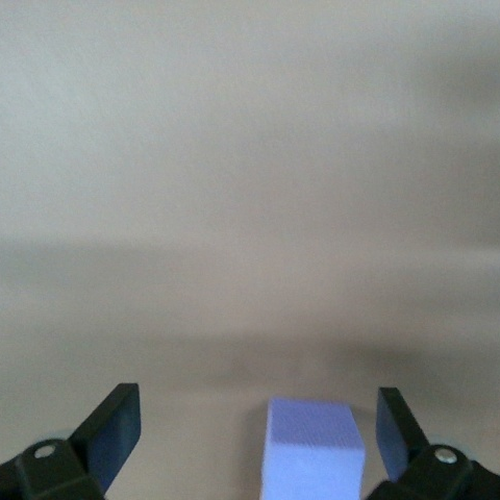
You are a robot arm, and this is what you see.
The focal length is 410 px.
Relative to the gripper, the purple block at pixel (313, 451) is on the right.
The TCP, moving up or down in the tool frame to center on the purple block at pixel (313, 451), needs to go 61 mm down.
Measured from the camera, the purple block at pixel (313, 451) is 238 mm away.
